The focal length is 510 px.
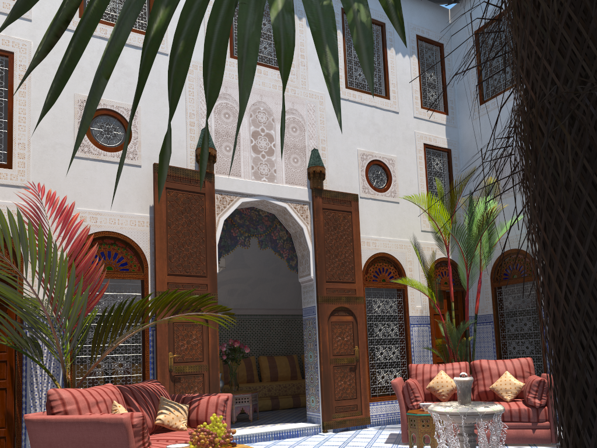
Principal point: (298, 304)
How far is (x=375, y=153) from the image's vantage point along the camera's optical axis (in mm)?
5869

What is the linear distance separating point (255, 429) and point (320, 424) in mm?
666

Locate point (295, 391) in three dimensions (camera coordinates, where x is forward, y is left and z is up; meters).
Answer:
(6.87, 0.04, -1.17)

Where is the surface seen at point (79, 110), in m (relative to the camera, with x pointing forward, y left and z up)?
(4.31, 1.85, 1.64)

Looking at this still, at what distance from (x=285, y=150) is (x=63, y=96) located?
6.87 ft

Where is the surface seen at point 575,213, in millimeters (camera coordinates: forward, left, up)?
(467, -253, 83)

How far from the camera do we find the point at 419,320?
19.4 feet

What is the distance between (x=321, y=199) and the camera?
535 cm

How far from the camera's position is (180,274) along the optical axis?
177 inches

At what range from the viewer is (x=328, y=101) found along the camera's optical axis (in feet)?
18.4

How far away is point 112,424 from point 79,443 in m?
0.25

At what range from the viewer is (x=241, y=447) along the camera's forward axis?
277 cm

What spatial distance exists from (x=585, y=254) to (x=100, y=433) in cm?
251

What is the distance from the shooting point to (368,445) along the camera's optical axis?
14.5 feet

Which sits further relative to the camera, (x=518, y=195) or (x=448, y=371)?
(x=518, y=195)

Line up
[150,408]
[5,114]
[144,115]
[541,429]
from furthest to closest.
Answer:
1. [5,114]
2. [144,115]
3. [541,429]
4. [150,408]

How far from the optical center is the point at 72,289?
3059 mm

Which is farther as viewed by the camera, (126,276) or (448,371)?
(448,371)

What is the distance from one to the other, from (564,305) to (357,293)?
4.99 meters

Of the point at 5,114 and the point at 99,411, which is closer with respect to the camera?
the point at 99,411

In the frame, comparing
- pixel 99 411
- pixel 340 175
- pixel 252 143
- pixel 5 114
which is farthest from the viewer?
pixel 5 114

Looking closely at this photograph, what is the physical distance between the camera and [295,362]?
7460mm

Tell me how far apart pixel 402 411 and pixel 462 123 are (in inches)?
161
